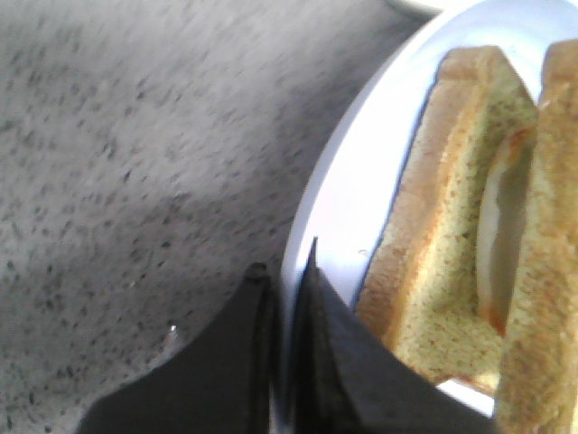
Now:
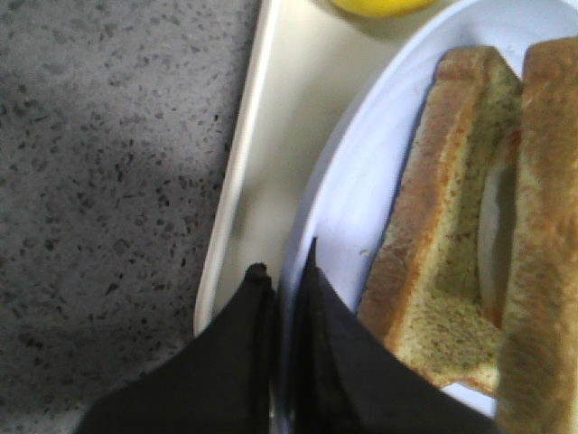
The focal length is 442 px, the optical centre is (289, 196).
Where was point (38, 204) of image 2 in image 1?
out of view
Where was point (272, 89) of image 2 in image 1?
out of view
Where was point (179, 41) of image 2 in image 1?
out of view
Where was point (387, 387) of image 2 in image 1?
on the gripper
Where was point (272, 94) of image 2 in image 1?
out of view
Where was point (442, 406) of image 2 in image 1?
on the gripper
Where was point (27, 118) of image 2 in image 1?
out of view
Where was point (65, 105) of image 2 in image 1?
out of view
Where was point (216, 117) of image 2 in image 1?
out of view
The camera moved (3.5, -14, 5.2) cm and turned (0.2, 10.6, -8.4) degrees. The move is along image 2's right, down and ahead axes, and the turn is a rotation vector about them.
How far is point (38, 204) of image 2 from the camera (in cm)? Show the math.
In image 1: out of view, so can't triangulate
Estimated depth ≈ 11.9 cm
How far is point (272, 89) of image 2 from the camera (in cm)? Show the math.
In image 1: out of view, so can't triangulate
Estimated depth ≈ 16.2 cm
